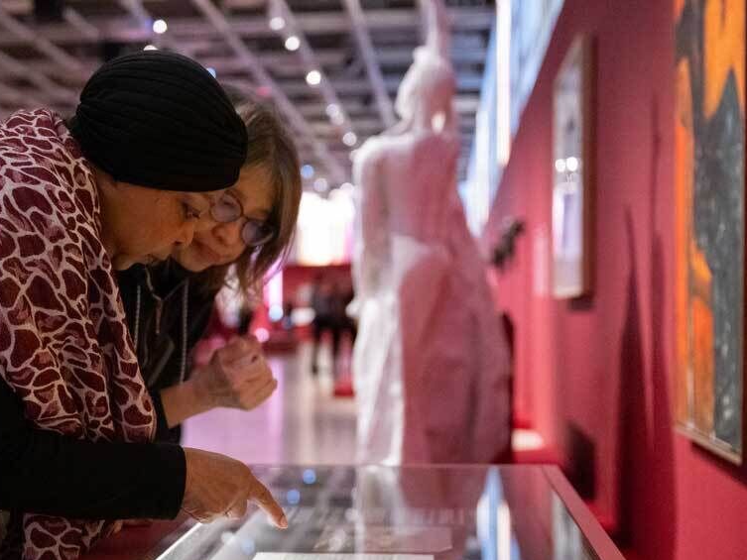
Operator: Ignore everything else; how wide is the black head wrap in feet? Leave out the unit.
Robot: 0.6
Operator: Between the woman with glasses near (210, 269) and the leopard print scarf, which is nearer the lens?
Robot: leopard print scarf
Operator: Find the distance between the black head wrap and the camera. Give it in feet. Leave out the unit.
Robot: 7.8
